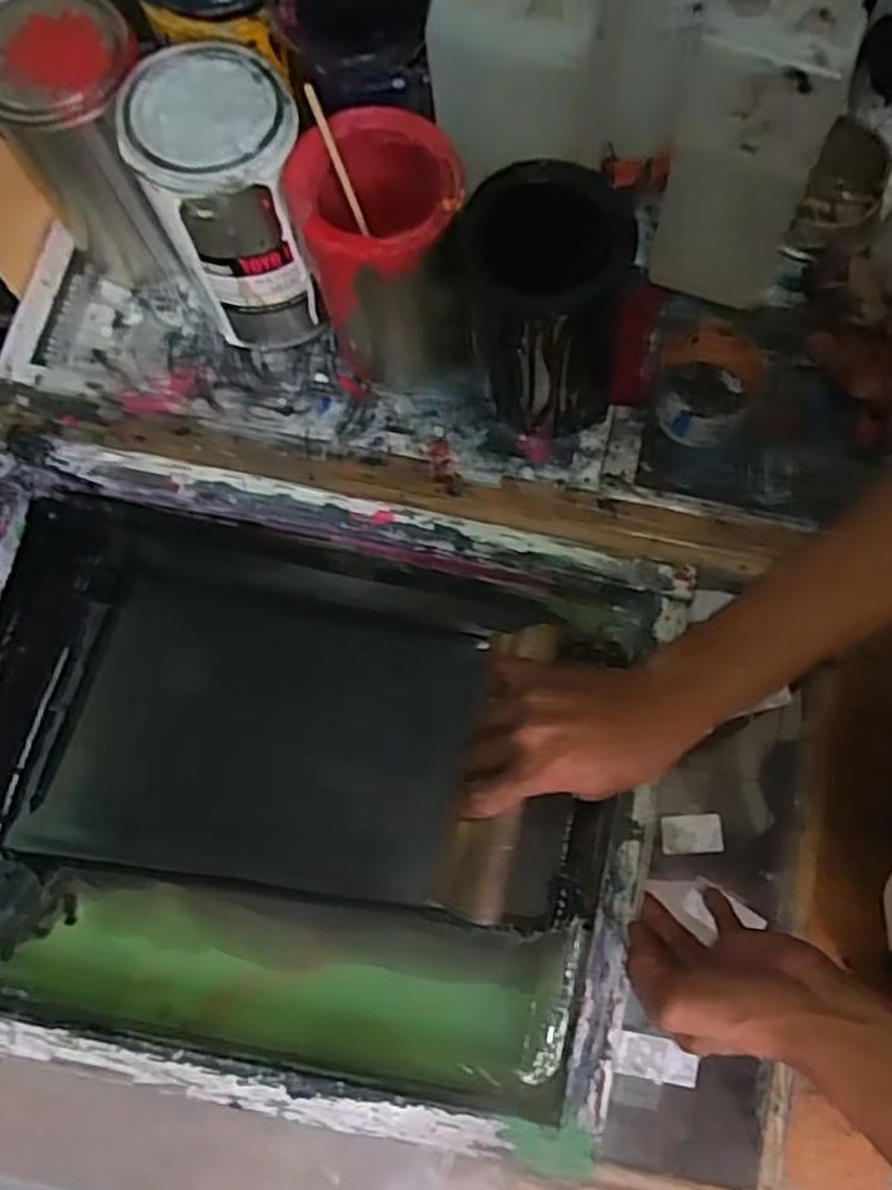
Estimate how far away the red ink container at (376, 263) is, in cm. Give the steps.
Edges: (381, 106), (388, 391)
True size ≈ 19.9 cm
Size in the image = √((388 - 381)² + (391 - 106)²) = 285 px
Focal length ≈ 770 px
Depth = focal length · true size / size in the image = 770 · 19.9 / 285 = 53.8 cm
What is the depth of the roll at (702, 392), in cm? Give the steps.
Edges: (709, 319), (709, 450)
True size ≈ 10.2 cm
Size in the image = 450 - 319 = 131 px
Depth = focal length · true size / size in the image = 770 · 10.2 / 131 = 60.0 cm
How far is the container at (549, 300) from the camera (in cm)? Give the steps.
Edges: (552, 162), (552, 440)
True size ≈ 19.5 cm
Size in the image = 440 - 162 = 278 px
Depth = focal length · true size / size in the image = 770 · 19.5 / 278 = 54.0 cm
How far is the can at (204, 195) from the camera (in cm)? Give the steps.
Edges: (198, 42), (234, 347)
True size ≈ 21.8 cm
Size in the image = √((234 - 198)² + (347 - 42)²) = 307 px
Depth = focal length · true size / size in the image = 770 · 21.8 / 307 = 54.7 cm
